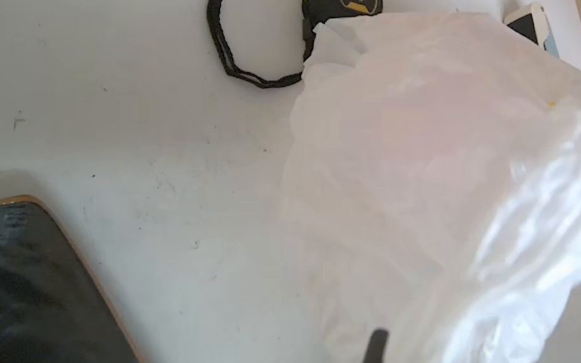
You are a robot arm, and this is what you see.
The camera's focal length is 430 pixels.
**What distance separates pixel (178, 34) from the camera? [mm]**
300 mm

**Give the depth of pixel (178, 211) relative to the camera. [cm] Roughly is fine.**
29 cm

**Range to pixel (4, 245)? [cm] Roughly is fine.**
23 cm

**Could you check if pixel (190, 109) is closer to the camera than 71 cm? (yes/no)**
Yes

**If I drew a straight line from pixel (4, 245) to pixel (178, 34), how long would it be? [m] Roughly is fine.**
0.14 m

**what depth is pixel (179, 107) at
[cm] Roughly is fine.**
29 cm

